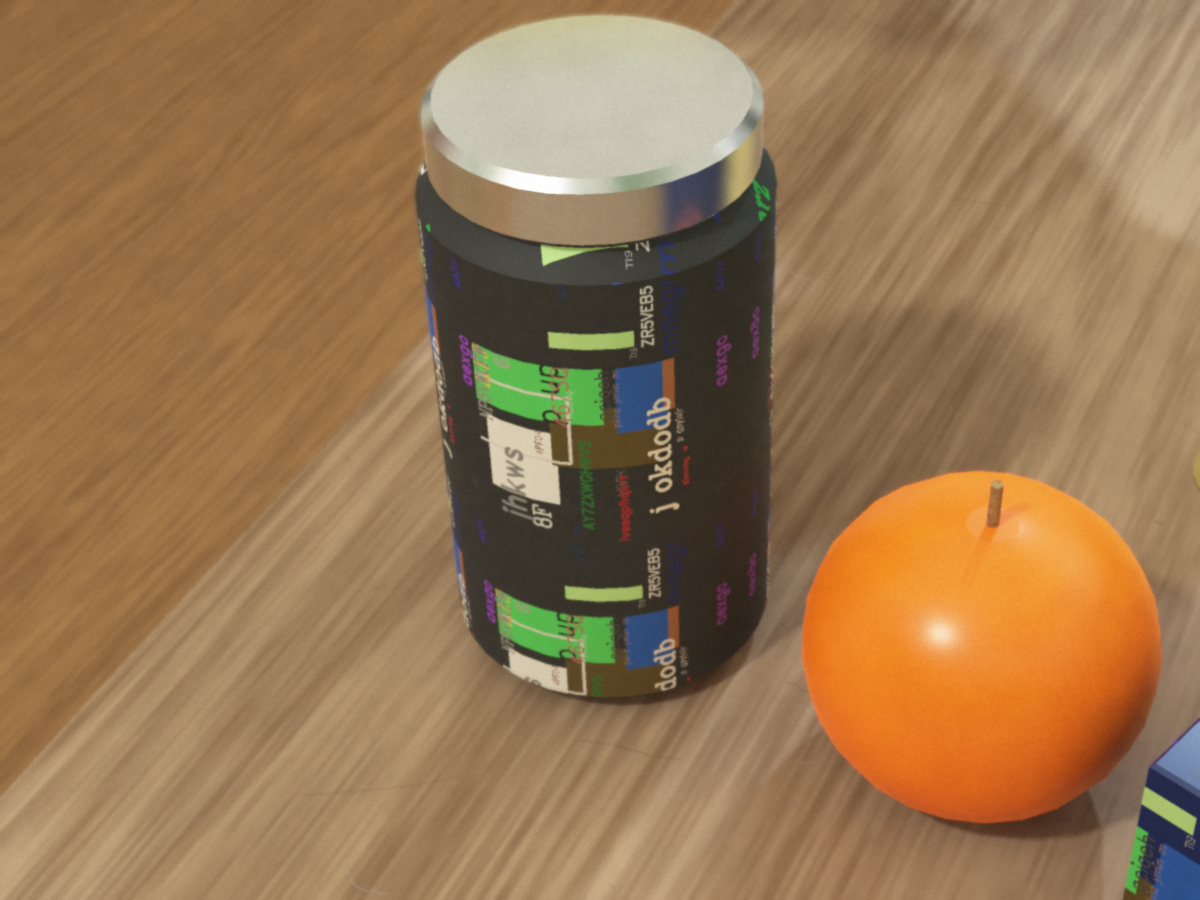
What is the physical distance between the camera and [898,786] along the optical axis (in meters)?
0.404

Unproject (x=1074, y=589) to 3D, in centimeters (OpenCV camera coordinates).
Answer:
(9.0, 2.6, 39.0)

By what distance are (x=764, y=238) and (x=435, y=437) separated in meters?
0.156

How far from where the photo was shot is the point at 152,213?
226.5cm

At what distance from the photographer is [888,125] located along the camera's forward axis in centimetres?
63.9

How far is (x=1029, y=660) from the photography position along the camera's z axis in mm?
384

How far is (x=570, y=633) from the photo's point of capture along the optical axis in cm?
43.8

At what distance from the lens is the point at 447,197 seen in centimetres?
38.7

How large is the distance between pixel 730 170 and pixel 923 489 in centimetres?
7.9

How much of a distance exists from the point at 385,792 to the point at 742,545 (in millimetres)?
93

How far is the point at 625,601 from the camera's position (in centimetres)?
43.0

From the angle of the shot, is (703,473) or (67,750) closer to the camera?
(703,473)

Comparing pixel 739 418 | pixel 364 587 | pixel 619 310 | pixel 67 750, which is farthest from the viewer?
pixel 364 587

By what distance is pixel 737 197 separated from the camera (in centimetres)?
38.6

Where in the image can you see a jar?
(603, 347)

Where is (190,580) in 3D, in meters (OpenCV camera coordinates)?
(-0.360, 0.115, 1.806)

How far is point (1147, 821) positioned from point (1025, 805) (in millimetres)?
33

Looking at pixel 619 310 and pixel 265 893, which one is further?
pixel 265 893
